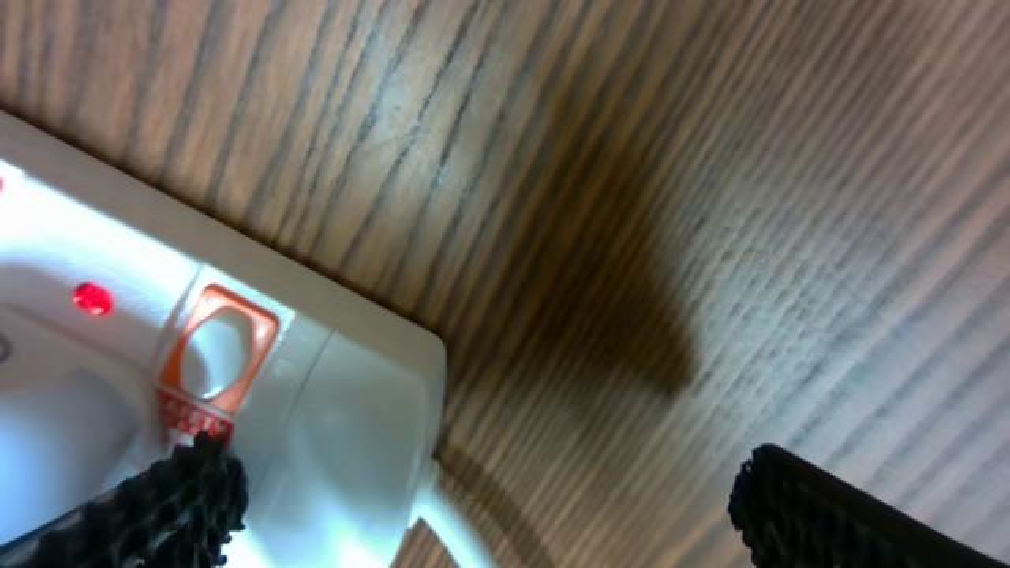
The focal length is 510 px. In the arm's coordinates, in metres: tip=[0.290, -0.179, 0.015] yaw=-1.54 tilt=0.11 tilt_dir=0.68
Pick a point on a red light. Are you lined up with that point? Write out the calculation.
Red light: pixel (92, 298)
Where the gripper would land: (507, 394)
Offset right in the picture ≈ -0.074 m
Offset up in the picture ≈ 0.030 m
Picture right, in the arm's axes = (cos(yaw), sin(yaw)) = (cos(-1.54), sin(-1.54)) = (0.031, -1.000)
Picture up, in the arm's axes = (-sin(yaw), cos(yaw)) = (1.000, 0.031)
Move = offset right × picture right + offset up × picture up = -0.074 × (0.031, -1.000) + 0.030 × (1.000, 0.031) = (0.028, 0.075) m
Goal = tip + move = (0.290, -0.179) + (0.028, 0.075) = (0.318, -0.104) m
Length of the move = √(0.028² + 0.075²) = 0.080 m
Lined up (within 0.02 m)? 0.080 ≥ 0.02, so no
